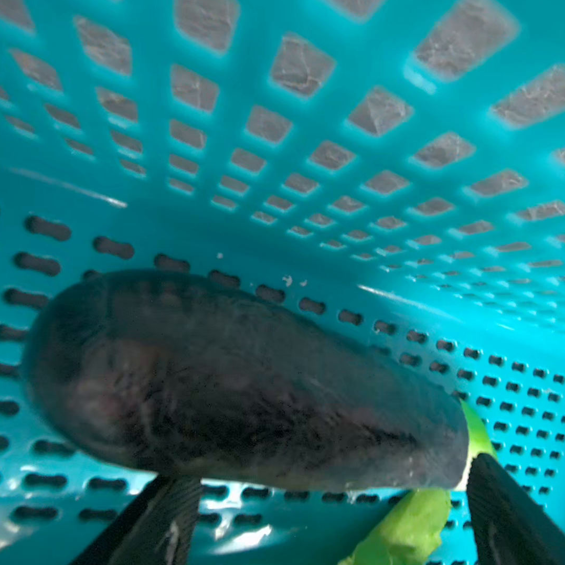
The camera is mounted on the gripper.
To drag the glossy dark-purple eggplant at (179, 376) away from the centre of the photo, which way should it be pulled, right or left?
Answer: left
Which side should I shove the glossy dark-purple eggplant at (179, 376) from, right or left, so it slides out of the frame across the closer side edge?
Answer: right
